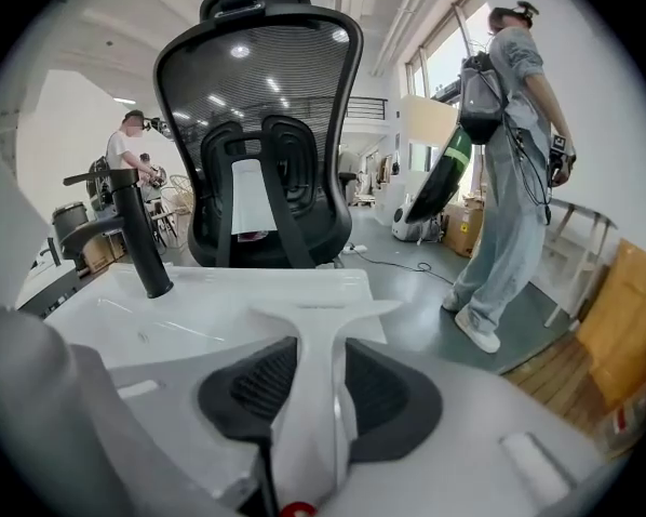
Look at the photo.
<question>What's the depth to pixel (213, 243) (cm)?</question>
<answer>39.4 cm.</answer>
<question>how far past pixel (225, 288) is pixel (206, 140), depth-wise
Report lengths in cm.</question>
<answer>10.6 cm.</answer>
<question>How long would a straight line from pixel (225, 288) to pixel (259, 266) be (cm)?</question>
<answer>18.7 cm.</answer>
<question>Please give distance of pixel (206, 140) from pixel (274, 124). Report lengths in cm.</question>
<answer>17.8 cm.</answer>
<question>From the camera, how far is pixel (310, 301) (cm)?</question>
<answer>16.8 cm.</answer>
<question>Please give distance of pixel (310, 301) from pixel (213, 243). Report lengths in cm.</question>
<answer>37.6 cm.</answer>
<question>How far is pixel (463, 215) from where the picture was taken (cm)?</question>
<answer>133.7 cm.</answer>
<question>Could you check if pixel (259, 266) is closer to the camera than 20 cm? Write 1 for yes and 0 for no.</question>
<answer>0</answer>
